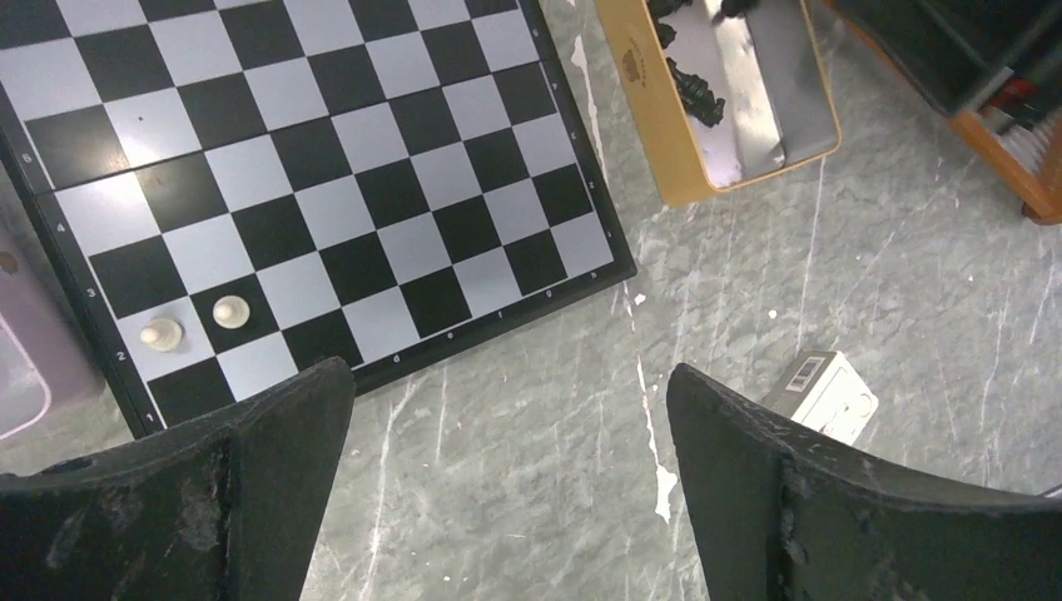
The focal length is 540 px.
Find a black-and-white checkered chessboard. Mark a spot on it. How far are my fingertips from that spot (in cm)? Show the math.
Where the fingertips would meet: at (507, 367), depth ≈ 14.9 cm
Black-and-white checkered chessboard: at (314, 157), depth ≈ 28.0 cm
Forward = object depth - fingertip depth = 28.0 - 14.9 = 13.1 cm
Right of the fingertips ≈ -10.5 cm
Down from the fingertips ≈ -9.4 cm
Distance = sqrt(forward^2 + right^2 + down^2) = sqrt(13.1^2 + (-10.5)^2 + (-9.4)^2) = 19.2 cm
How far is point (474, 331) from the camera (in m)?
0.306
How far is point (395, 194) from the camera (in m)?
0.293
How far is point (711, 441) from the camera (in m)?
0.111
